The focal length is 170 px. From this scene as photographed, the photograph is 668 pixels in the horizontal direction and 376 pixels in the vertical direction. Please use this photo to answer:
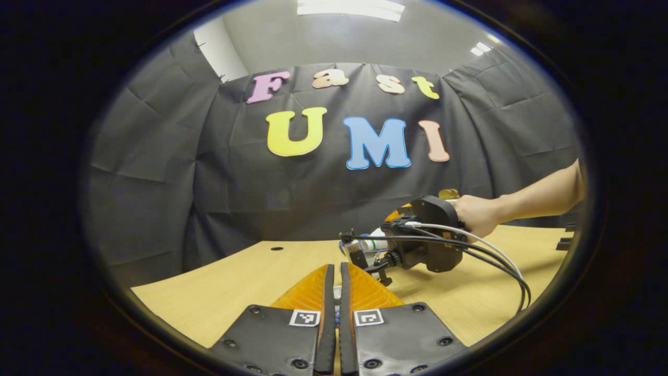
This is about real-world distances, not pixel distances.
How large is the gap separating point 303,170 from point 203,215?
68.5 centimetres

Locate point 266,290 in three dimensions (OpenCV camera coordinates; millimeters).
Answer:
(-155, 255, 295)

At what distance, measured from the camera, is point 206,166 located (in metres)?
0.78

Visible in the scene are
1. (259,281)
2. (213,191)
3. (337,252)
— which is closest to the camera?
(259,281)

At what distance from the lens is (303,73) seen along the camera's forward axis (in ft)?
3.01

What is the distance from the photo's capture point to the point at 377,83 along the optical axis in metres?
0.91

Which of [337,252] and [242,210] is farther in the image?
[242,210]

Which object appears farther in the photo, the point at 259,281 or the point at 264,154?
the point at 264,154

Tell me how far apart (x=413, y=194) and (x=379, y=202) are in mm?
199

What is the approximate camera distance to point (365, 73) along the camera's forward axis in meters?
0.92

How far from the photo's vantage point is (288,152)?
81.3 centimetres

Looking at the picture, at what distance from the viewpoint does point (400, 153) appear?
840mm

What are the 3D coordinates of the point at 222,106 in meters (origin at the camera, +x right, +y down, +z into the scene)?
(-0.822, -0.713, 0.855)

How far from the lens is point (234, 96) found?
0.87m

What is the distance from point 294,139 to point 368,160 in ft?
1.34

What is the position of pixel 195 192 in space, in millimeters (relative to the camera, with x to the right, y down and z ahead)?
(-847, 3, 760)

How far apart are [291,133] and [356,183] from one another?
0.46m

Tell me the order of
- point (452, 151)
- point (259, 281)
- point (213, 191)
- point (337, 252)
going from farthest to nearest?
point (452, 151) → point (213, 191) → point (337, 252) → point (259, 281)

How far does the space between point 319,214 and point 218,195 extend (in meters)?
0.58

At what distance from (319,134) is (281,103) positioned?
38.4 centimetres

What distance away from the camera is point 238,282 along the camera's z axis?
1.030ft

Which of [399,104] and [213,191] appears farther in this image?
[399,104]

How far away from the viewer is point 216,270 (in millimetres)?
366
